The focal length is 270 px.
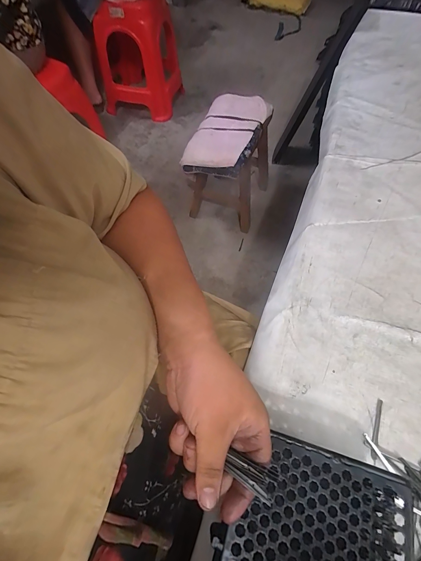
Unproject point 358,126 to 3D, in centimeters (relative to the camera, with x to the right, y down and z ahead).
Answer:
(33.4, -34.7, 61.9)

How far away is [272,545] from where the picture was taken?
220mm

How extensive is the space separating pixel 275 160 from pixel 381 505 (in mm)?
1326

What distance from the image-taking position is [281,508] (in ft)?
0.761

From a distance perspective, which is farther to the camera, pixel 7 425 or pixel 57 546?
pixel 57 546

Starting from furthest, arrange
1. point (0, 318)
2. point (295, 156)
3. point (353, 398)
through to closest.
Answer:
point (295, 156) → point (353, 398) → point (0, 318)

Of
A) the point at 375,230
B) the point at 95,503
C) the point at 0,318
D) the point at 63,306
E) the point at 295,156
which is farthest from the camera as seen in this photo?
the point at 295,156

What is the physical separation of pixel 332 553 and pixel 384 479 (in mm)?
74

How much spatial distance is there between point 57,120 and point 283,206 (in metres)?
1.081

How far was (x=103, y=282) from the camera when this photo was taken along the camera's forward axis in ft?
0.672

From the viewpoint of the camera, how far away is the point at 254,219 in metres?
1.171

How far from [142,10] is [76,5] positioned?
30.0cm

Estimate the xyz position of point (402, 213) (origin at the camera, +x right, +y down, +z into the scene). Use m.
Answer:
(0.342, -0.119, 0.488)

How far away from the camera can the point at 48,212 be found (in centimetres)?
18.5

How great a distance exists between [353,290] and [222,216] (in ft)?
2.676

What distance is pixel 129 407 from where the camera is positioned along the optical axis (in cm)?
21.6

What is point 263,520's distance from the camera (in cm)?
22.8

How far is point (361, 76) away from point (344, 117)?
21.8 cm

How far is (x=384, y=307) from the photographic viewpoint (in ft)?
1.332

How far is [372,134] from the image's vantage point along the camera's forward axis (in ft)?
1.989

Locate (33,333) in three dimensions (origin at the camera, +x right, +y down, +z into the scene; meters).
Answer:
(-0.105, 0.031, 0.163)

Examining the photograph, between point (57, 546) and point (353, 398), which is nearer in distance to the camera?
point (57, 546)
